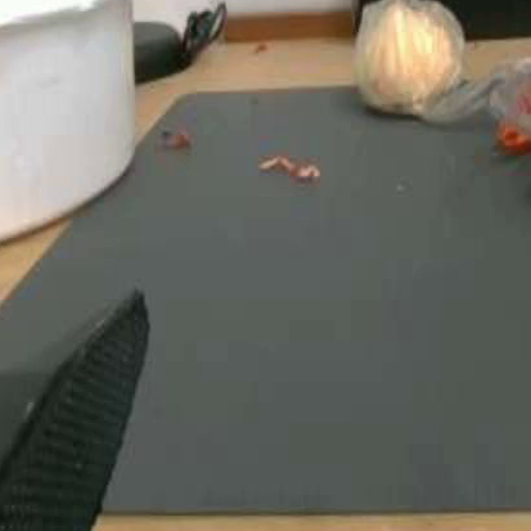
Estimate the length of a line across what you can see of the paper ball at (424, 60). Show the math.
Actual span ≈ 8.1 cm
Opposite edges: (355, 40), (463, 71)
Span in the image = sqrt((463 - 355)^2 + (71 - 40)^2) = 112 px
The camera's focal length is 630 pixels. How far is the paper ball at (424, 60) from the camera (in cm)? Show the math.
Depth = focal length * actual span / span in the image = 630 * 8.1 / 112 = 45.6 cm
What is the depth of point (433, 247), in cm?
30.5
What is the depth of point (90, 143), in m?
0.358
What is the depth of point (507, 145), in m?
0.391
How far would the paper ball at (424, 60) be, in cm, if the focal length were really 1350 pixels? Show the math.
Depth = focal length * actual span / span in the image = 1350 * 8.1 / 112 = 97.6 cm
